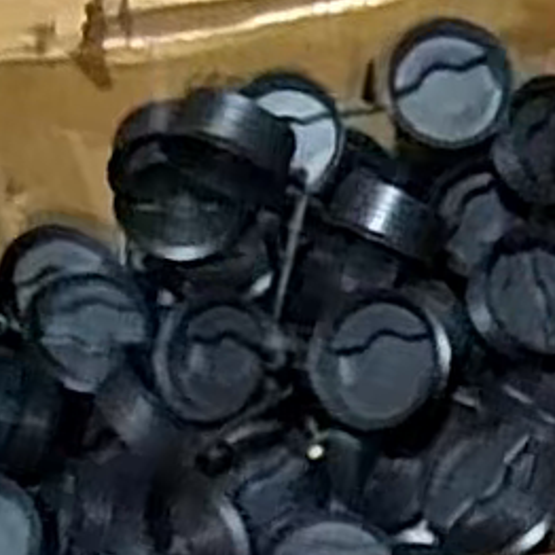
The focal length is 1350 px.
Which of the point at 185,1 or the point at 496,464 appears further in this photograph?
the point at 185,1

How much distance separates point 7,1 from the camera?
767mm

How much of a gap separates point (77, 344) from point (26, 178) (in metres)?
0.12

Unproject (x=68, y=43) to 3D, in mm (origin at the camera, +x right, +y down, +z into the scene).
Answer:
(-115, -129, 765)

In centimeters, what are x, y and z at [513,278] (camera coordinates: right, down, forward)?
(13.6, 0.1, 77.4)

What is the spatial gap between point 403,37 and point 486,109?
0.210 feet

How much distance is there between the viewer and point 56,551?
788mm

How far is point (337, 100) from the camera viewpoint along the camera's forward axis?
2.673 ft

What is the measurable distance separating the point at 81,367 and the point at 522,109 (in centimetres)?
30.3

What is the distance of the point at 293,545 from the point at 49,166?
12.19 inches

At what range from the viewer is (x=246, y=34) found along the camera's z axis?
0.79 m

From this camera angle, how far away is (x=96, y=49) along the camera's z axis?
0.78 m

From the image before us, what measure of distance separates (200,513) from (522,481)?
0.17m

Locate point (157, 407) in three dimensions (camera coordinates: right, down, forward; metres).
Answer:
(-0.067, 0.074, 0.757)

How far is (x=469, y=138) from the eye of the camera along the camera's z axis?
2.602 ft

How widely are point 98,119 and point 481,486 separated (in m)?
0.33

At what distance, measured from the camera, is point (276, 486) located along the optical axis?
76.6cm

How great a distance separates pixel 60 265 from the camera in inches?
33.70

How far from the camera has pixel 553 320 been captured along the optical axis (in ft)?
2.49
